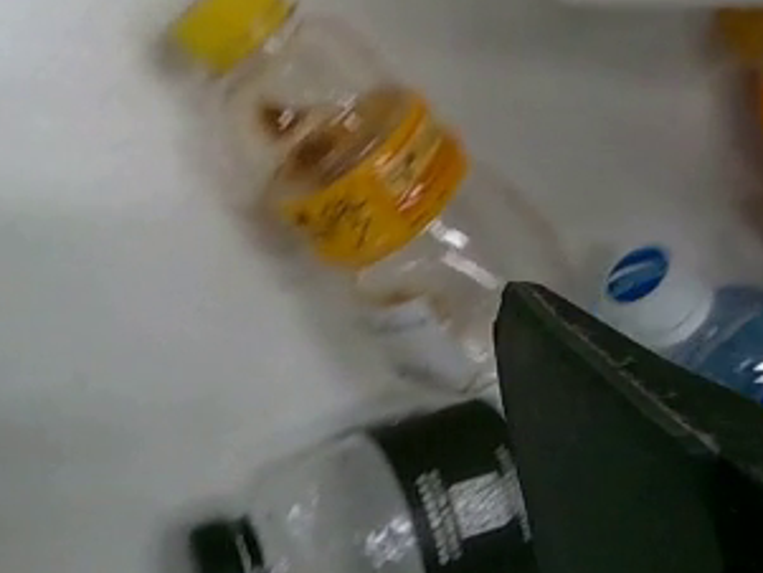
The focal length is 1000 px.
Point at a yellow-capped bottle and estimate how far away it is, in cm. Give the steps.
Pixel: (343, 153)
Opposite edges: (299, 236), (428, 107)
Size in the image = √((428 - 299)² + (236 - 107)²) = 182 px
Real size ≈ 5.2 cm
Distance = focal length × real size / size in the image = 1000 × 5.2 / 182 = 28.6 cm
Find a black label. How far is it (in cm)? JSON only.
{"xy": [452, 460], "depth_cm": 29.3}
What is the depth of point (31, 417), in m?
0.296
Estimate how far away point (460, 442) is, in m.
0.297
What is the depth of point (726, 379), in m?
0.332
